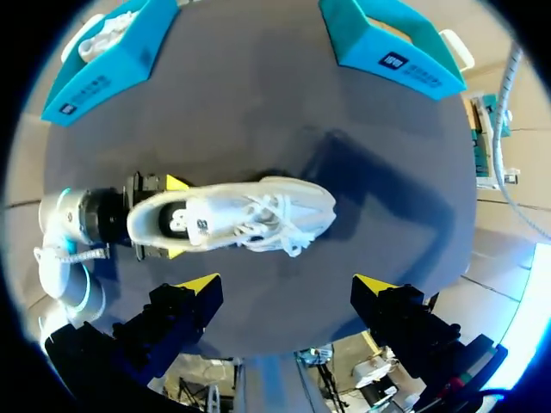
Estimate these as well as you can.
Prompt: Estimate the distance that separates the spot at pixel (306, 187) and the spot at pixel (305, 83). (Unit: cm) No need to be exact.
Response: 21 cm

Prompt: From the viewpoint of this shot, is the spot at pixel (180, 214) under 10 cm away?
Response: nope

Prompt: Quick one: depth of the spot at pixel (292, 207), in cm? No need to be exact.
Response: 23 cm

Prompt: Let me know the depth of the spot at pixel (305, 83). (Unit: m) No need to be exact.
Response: 0.28 m

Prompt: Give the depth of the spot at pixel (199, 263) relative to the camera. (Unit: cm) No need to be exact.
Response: 29 cm

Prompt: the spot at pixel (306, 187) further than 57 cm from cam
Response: nope

